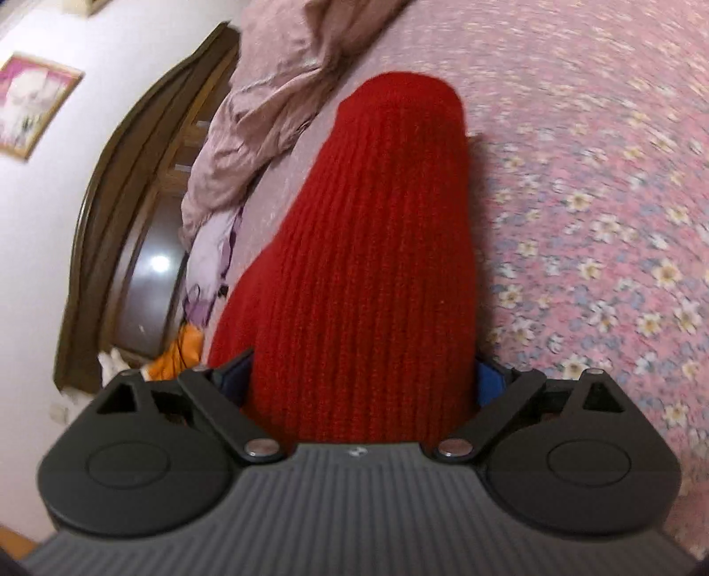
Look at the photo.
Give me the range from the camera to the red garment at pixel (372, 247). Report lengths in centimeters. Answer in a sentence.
Its depth is about 11.2 centimetres.
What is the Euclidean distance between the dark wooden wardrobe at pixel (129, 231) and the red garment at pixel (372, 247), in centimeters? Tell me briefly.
Estimated: 141.0 centimetres.
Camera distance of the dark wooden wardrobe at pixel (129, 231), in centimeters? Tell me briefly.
Close to 112.5 centimetres.
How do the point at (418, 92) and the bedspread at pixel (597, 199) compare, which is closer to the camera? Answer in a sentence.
I'd say the bedspread at pixel (597, 199).
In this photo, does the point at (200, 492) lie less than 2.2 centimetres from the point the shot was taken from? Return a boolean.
False
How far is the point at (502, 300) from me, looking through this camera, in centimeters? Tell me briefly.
Roughly 13.7 centimetres.
